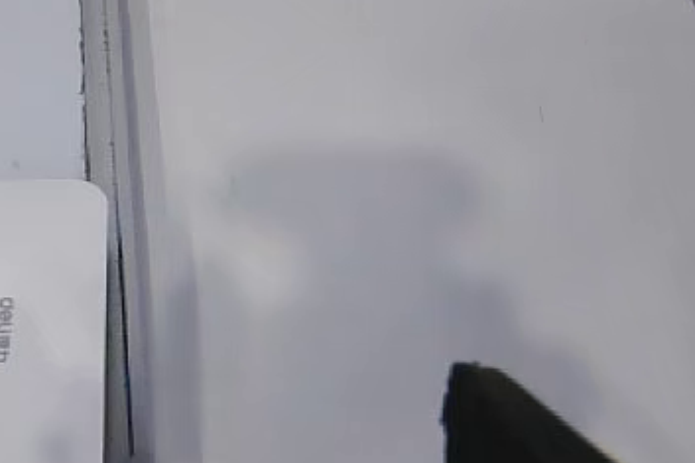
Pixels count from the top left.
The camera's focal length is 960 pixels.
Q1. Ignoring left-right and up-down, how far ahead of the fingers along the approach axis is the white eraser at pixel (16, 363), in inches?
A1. 6

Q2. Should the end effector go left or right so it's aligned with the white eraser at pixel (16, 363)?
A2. left

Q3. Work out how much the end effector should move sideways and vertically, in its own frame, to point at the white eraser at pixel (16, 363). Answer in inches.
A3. 2 to the left, then 3 down

